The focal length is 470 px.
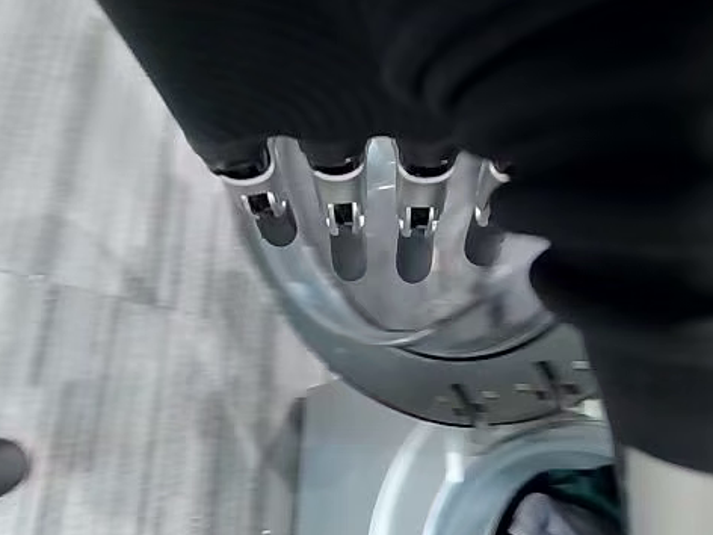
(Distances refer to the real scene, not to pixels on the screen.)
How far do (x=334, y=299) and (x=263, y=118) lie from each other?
1.123 ft

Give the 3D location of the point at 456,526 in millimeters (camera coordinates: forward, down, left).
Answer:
(422, 250, -97)

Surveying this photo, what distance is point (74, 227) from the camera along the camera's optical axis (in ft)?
1.882

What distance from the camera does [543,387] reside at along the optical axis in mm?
342

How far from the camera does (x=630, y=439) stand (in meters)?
0.071

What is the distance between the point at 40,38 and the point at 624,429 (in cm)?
76.7

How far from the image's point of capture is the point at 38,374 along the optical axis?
50.0 cm

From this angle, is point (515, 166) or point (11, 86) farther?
point (11, 86)

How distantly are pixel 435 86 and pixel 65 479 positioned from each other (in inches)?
22.35

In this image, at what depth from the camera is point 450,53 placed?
2.34 inches

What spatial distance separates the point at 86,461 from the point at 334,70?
555 mm

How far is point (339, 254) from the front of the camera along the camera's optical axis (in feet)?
0.617

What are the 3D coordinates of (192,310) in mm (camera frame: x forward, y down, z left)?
(619, 57, 210)

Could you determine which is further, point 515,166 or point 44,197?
point 44,197

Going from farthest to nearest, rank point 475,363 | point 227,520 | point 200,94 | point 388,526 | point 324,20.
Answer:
point 227,520 → point 388,526 → point 475,363 → point 200,94 → point 324,20

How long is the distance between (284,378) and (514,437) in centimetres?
36.1

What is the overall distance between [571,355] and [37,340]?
52.2 centimetres

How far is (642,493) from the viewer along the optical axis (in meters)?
0.071

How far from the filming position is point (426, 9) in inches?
2.24

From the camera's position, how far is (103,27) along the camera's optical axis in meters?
0.692

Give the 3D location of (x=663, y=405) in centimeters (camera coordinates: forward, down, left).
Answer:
(6.4, 2.0, -4.5)

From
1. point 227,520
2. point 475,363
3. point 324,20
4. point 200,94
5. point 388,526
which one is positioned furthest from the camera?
point 227,520
